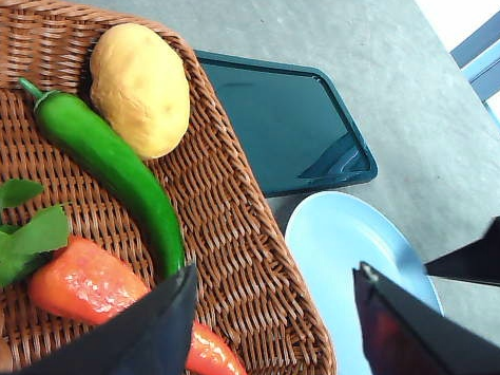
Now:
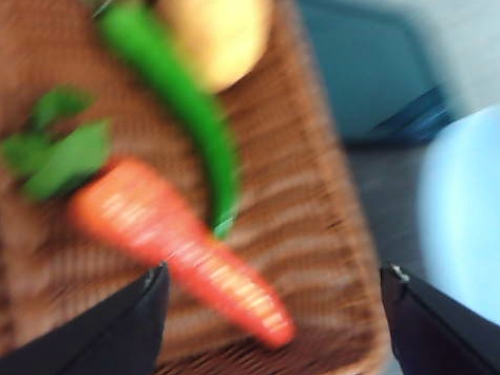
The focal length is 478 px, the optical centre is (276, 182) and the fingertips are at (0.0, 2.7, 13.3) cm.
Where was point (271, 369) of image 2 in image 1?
out of view
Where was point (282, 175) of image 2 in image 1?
[221, 231]
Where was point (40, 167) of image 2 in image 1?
[5, 255]
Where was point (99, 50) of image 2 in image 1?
[42, 138]
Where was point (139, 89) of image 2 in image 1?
[82, 169]
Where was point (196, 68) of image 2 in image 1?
[134, 143]
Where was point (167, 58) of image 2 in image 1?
[106, 138]
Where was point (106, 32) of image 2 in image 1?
[47, 120]
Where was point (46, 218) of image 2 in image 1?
[6, 303]
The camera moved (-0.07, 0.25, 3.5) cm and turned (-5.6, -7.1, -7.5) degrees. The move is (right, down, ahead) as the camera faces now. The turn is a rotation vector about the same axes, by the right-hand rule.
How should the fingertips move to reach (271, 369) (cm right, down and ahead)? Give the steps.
Same point in image 1: out of view, so can't triangulate
Depth by eye ≈ 25.3 cm
Right of the camera = (x - centre x) · depth / focal length = (271 - 276) · 25.3 / 478 = -0.3 cm
Down from the camera = (y - centre y) · depth / focal length = (369 - 182) · 25.3 / 478 = 9.9 cm
From the fingertips = (right, down, depth) - fingertips = (-0.3, 9.9, 25.3) - (0.0, 2.7, 13.3) = (-0.3, 7.2, 12.0) cm
Between the fingers? no
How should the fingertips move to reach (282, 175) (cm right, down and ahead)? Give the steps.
Same point in image 1: (221, 231)
Lens distortion: small
With the camera's turn undone = (221, 231) rotated by (5.6, 7.1, 7.5) degrees = (278, 180)
Disparity in y = 180 - 175 = 5 px, too small to triangulate
Depth by eye ≈ 30.8 cm
Right of the camera = (x - centre x) · depth / focal length = (282 - 276) · 30.8 / 478 = 0.4 cm
Down from the camera = (y - centre y) · depth / focal length = (175 - 182) · 30.8 / 478 = -0.5 cm
From the fingertips = (right, down, depth) - fingertips = (0.4, -0.5, 30.8) - (0.0, 2.7, 13.3) = (0.4, -3.2, 17.5) cm
Between the fingers? no
